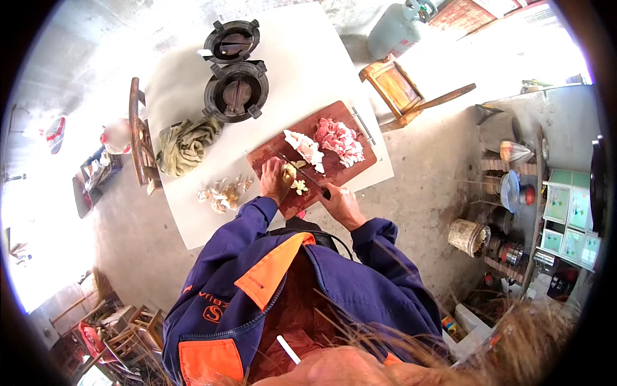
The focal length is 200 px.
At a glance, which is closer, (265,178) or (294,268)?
(294,268)

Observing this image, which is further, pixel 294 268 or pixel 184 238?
pixel 184 238

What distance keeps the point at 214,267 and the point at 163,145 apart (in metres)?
0.478

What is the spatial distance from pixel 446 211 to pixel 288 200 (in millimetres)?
1604

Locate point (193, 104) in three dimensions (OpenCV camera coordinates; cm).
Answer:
(-38.7, -28.8, 56.8)

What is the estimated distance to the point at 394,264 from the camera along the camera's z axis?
0.367 m

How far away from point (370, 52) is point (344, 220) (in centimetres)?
144.8

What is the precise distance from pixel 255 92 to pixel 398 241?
1.424m

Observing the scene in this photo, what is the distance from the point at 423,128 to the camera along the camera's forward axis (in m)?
1.367

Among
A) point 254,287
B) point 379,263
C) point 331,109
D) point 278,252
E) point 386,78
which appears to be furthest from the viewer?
point 386,78

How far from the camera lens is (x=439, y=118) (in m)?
1.368

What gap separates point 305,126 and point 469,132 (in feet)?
6.157

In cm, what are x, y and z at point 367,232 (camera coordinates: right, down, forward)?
(14.0, 10.1, 41.7)

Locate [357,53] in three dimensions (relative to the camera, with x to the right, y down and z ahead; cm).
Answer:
(41.0, -103.1, 123.8)

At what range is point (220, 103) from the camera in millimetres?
554

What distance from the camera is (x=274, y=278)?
201mm

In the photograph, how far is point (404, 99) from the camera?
975mm

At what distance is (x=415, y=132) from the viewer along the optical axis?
4.476ft

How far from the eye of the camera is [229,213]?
607 mm

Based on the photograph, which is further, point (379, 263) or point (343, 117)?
point (343, 117)

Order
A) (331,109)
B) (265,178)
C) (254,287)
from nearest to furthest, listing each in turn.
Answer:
(254,287), (265,178), (331,109)

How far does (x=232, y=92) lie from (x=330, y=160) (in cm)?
37.6

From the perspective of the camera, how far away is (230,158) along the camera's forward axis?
60.0cm
